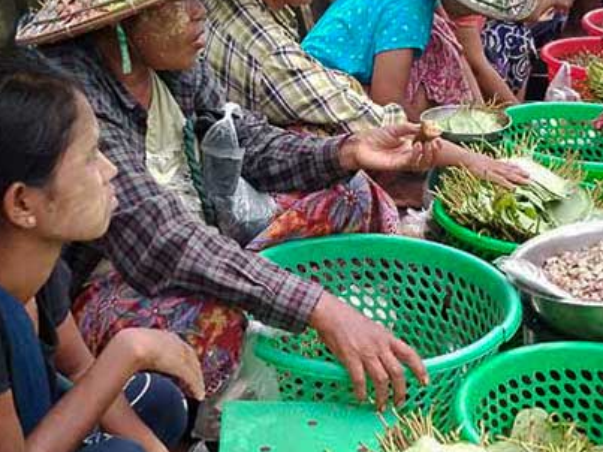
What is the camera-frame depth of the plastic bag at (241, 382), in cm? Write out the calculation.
Edge pixels: (276, 329), (212, 442)
Physical size parallel to the image plane ≈ 33.8 cm
Size in the image = √((276 - 212)² + (442 - 329)²) = 130 px
Focal length ≈ 930 px
Depth = focal length × physical size / size in the image = 930 × 33.8 / 130 = 241.8 cm
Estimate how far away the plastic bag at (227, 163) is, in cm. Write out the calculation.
Edge pixels: (211, 124), (256, 241)
Physical size parallel to the image plane ≈ 34.0 cm
Size in the image = √((256 - 211)² + (241 - 124)²) = 125 px
Depth = focal length × physical size / size in the image = 930 × 34.0 / 125 = 253.0 cm
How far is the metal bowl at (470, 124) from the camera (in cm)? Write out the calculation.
Edge pixels: (421, 119), (509, 119)
Physical size parallel to the image plane ≈ 31.8 cm
Size in the image = 509 - 421 = 88 px
Depth = focal length × physical size / size in the image = 930 × 31.8 / 88 = 336.1 cm
